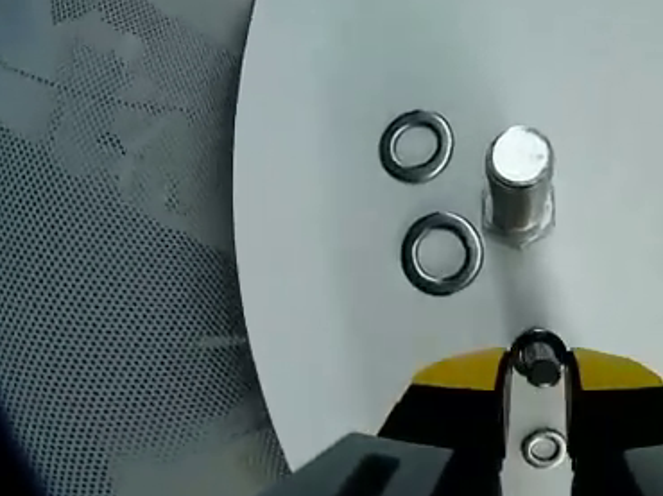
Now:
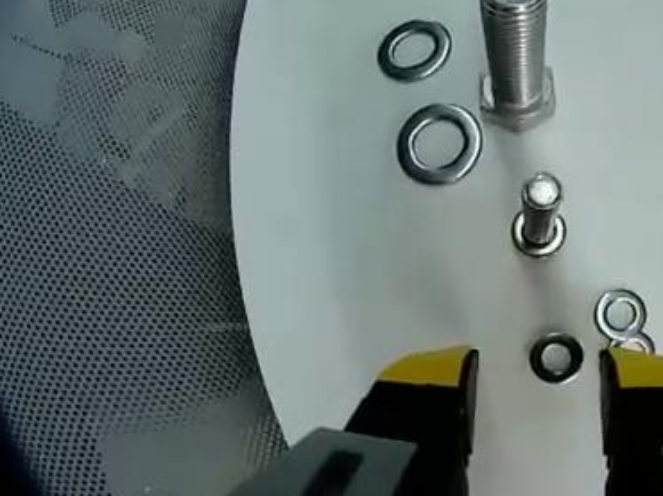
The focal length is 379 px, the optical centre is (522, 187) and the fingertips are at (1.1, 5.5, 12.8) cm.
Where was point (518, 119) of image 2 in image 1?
[519, 241]
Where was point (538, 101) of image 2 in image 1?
[538, 224]
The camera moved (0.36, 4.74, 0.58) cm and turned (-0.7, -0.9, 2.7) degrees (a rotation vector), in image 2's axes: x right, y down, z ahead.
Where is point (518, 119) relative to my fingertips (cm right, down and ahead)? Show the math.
In image 1: (519, 241)
Lens distortion: small
With the camera's turn undone = (519, 241) rotated by (0.7, 0.9, -2.7) degrees = (527, 236)
Shift in y = 236 − 119 = 117 px
Pixels from centre = 236 − 187 = 49 px
Depth = (focal length × move down − pixels from centre × move ahead) / shift = (379 × 4.74 − 49 × 0.58) / 117 = (1796.46 − 28.42) / 117 = 1768.04 / 117 = 15.1 cm
Right of the camera = (x − centre x) × depth / focal length = (518 − 522) × 15.1 / 379 = -0.2 cm
Down from the camera = (y − centre y) × depth / focal length = (119 − 187) × 15.1 / 379 = -2.7 cm
Offset = (right, down, depth) − fingertips = (-0.2, -2.7, 15.1) − (1.1, 5.5, 12.8) = (-1.3, -8.2, 2.3) cm
Would closing now pinch that exact spot? no
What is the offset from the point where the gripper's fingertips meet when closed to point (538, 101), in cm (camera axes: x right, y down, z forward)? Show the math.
In image 1: (538, 224)
Lens distortion: small
With the camera's turn undone = (538, 224) rotated by (0.7, 0.9, -2.7) degrees = (546, 218)
Shift in y = 218 − 101 = 117 px
Pixels from centre = 218 − 187 = 31 px
Depth = (focal length × move down − pixels from centre × move ahead) / shift = (379 × 4.74 − 31 × 0.58) / 117 = (1796.46 − 17.98) / 117 = 1778.48 / 117 = 15.2 cm
Right of the camera = (x − centre x) × depth / focal length = (538 − 522) × 15.2 / 379 = 0.6 cm
Down from the camera = (y − centre y) × depth / focal length = (101 − 187) × 15.2 / 379 = -3.4 cm
Offset = (right, down, depth) − fingertips = (0.6, -3.4, 15.2) − (1.1, 5.5, 12.8) = (-0.5, -8.9, 2.4) cm
Would closing now pinch that exact spot? no
